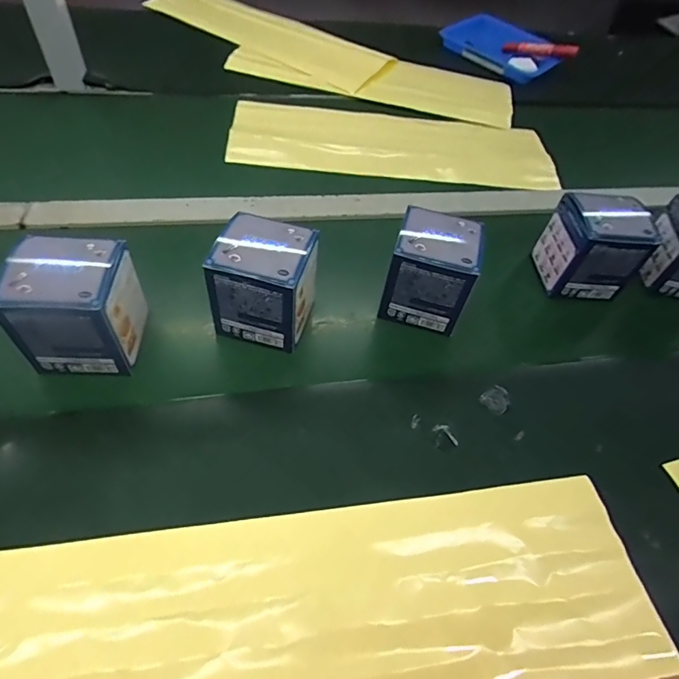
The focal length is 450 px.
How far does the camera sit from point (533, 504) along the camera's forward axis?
368mm

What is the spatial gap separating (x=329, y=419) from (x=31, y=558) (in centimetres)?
24.0

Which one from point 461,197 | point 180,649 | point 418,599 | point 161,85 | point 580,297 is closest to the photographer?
point 180,649

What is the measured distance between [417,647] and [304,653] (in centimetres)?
7.8

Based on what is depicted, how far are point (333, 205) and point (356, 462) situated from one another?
33.8cm

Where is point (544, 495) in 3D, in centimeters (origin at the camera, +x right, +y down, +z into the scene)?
(17.0, 13.0, 37.6)

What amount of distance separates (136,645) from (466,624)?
0.221m

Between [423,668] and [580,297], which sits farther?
[580,297]

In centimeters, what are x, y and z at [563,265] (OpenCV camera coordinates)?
(25.2, -8.3, 50.8)

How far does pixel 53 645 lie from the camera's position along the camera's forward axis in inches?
11.00

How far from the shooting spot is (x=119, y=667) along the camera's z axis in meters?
0.278

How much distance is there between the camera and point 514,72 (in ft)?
2.748

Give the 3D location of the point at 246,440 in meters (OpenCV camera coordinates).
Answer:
(-0.086, 0.094, 0.417)

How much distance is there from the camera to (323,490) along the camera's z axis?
41.2 cm

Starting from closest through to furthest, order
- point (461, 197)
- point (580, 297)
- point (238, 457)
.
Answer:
point (238, 457), point (580, 297), point (461, 197)

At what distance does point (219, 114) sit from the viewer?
28.84 inches

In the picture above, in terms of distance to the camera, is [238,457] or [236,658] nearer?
[236,658]

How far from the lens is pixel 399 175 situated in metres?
0.658

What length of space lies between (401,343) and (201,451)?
0.263m

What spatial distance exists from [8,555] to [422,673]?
0.292 meters

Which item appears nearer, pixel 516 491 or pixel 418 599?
pixel 418 599

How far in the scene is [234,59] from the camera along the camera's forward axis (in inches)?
30.50

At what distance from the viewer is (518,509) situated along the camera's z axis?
36.6 centimetres
